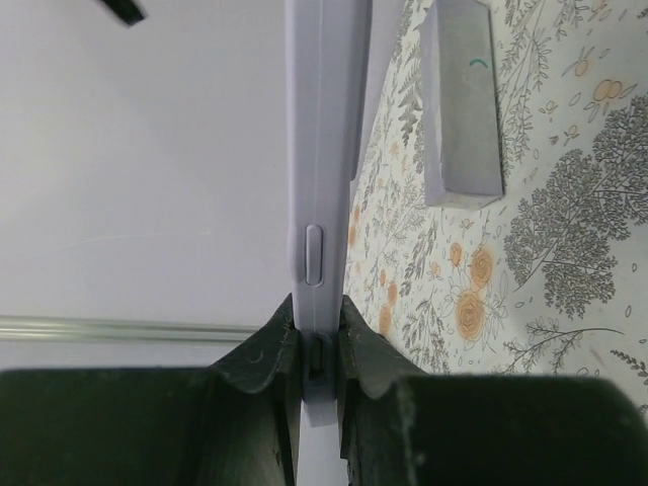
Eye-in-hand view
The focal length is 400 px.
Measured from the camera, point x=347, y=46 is 6.3 cm away.
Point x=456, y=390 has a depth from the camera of 3.3 cm.
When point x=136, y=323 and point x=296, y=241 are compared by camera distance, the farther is point x=136, y=323.
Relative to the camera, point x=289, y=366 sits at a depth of 7.9 cm.
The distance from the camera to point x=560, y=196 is 23.5 cm.
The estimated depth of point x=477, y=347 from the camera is 30.4 cm.
